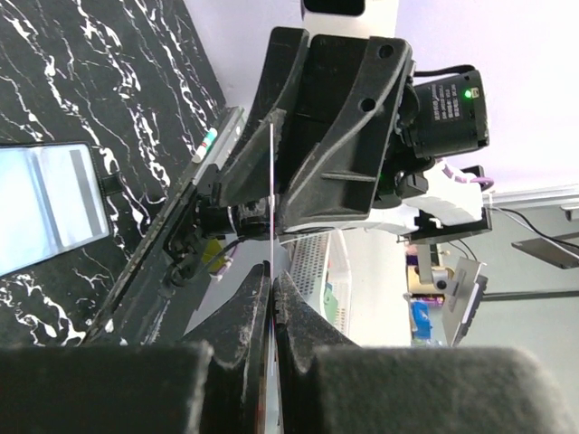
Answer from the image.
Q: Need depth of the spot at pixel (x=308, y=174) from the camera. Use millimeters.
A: About 183 mm.
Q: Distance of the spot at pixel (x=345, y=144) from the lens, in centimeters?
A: It's about 20.8 cm away.
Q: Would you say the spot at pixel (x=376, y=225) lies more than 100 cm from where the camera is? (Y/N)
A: N
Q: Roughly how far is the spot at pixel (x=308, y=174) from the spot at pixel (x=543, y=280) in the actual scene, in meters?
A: It comes to 3.438 m.
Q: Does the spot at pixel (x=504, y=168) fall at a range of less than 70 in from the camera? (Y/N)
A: Y
